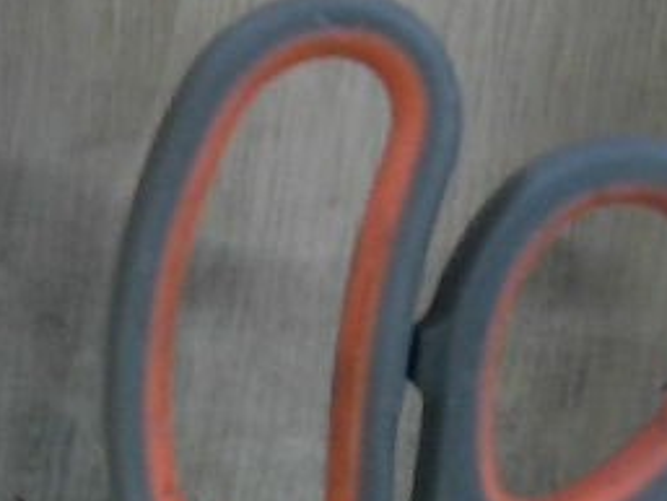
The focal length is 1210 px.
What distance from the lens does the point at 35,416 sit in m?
0.197

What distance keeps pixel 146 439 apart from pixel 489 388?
41 mm

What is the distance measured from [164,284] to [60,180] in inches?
2.43

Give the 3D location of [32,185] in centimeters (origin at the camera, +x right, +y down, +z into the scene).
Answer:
(-4.9, -1.0, 19.5)

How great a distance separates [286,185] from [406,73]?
0.192 ft

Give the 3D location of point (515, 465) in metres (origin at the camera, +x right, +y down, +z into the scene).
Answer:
(0.031, 0.036, 0.203)

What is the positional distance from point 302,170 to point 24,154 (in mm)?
45

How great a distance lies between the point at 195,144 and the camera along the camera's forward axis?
0.140m

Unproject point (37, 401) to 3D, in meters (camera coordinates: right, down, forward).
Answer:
(-0.049, 0.025, 0.197)

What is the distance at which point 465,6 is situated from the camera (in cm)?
19.8

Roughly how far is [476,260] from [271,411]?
0.227 ft

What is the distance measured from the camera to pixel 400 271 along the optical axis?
14.2 centimetres

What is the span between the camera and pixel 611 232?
20.1 centimetres

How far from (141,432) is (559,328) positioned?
86 mm

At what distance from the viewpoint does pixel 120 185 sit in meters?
0.196

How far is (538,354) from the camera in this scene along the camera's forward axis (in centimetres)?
20.2

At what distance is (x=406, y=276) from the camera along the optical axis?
142 mm

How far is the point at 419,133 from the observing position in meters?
0.143
